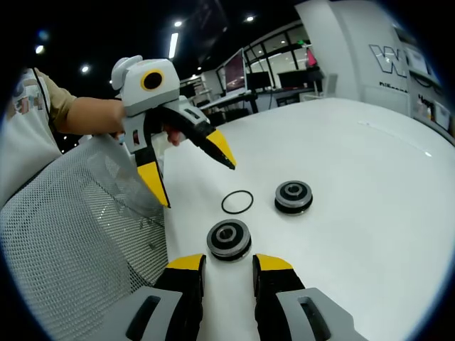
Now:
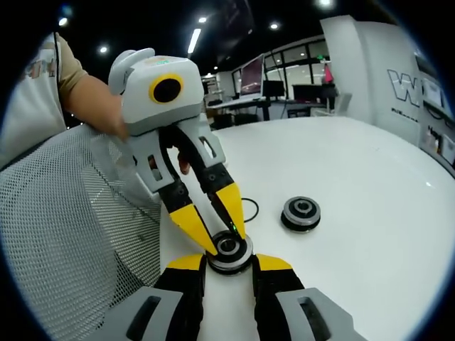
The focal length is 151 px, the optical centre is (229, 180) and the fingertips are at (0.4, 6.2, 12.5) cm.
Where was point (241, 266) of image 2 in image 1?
[239, 251]
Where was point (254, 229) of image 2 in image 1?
[249, 218]
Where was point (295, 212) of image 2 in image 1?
[286, 195]
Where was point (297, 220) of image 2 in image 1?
[289, 203]
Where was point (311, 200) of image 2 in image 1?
[301, 183]
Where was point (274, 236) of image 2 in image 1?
[269, 221]
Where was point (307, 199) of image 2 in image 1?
[297, 182]
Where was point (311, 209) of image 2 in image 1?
[302, 191]
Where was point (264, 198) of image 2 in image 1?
[257, 187]
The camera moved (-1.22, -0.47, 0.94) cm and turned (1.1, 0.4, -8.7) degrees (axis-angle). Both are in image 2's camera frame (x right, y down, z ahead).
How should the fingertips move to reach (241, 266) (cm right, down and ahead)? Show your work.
Same point in image 1: (239, 251)
Lens distortion: too large to triangulate
Estimated depth ~ 10.9 cm
Right of the camera ~ 1.0 cm
Down from the camera ~ 7.1 cm
Offset = (right, down, depth) - fingertips = (1.0, 7.1, 10.9) - (0.4, 6.2, 12.5) = (0.6, 0.9, -1.6) cm
Is that point where the fingertips would close? yes
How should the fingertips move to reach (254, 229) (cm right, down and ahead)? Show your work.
Same point in image 1: (249, 218)
Lens distortion: small
Corrected for the turn = (249, 218) rotated by (-1.1, -0.4, 8.7) degrees = (242, 224)
Disparity in x = 242 - 254 = -12 px
Pixels from centre = 242 - 229 = 13 px
Depth = (focal length * move right - pixels from centre * move ahead) / disparity = (151 * (-1.22) - 13 * 0.94) / (-12) = (-184.22 - 12.22) / (-12) = -196.44 / (-12) = 16.4 cm
Right of the camera ~ 2.8 cm
Down from the camera ~ 5.7 cm
Offset = (right, down, depth) - fingertips = (2.8, 5.7, 16.4) - (0.4, 6.2, 12.5) = (2.4, -0.5, 3.9) cm
Is that point where the fingertips would close? no
